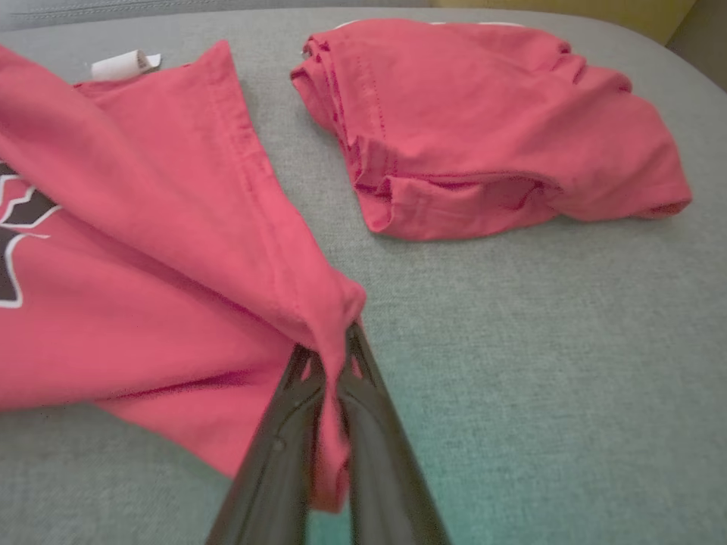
I'd like to know which is nearer the camera: the red hem at pixel (332, 317) or the spot at (407, 269). Answer: red hem at pixel (332, 317)
Tell me the distance from the viewpoint to the spot at (725, 308). (Unit: cm) No need to be exact. Answer: 18
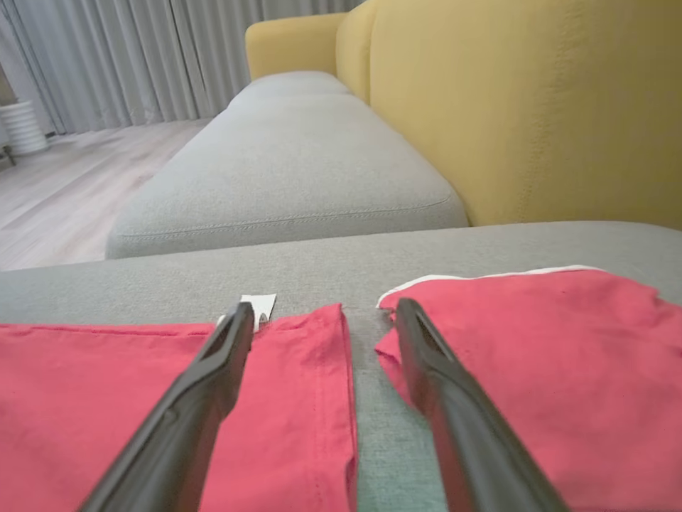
I'd like to know which is nearer the camera: the spot at (347, 385) or the yellow backrest at pixel (538, 106). Answer: spot at (347, 385)
Tell me the distance from the viewpoint to the spot at (18, 44). (Unit: cm) No need to be exact. Answer: 284
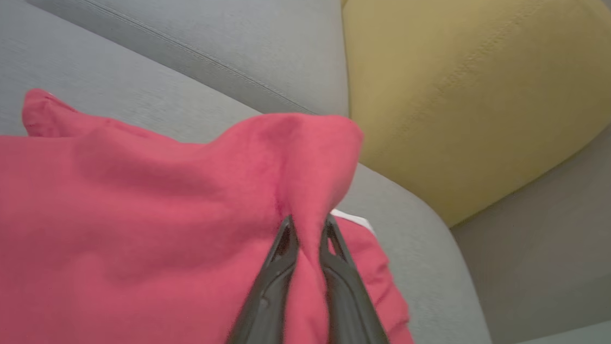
I'd like to know which is nearer the camera: the spot at (111, 3) or the spot at (364, 69). Answer: spot at (111, 3)
Tell me the distance from the viewpoint to the spot at (433, 188). (Unit: cm) No need to be exact. Answer: 50
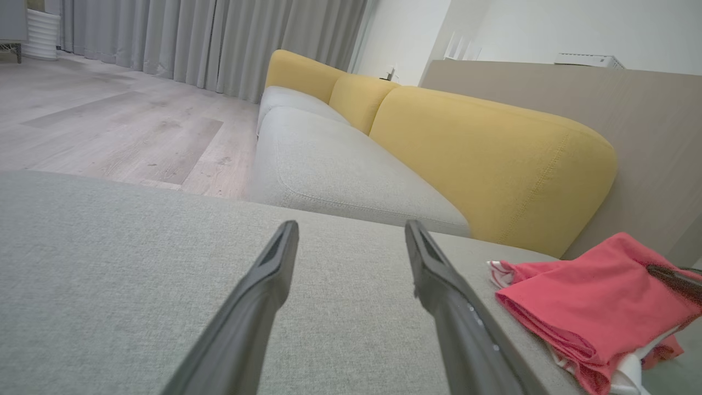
I'd like to know which is nearer the camera: the paler seat cushion at pixel (340, 170) or the spot at (311, 306). Answer: spot at (311, 306)
Tell me the distance from the viewpoint to the yellow backrest at pixel (483, 159). (Unit: cm) No need to be exact. Answer: 81
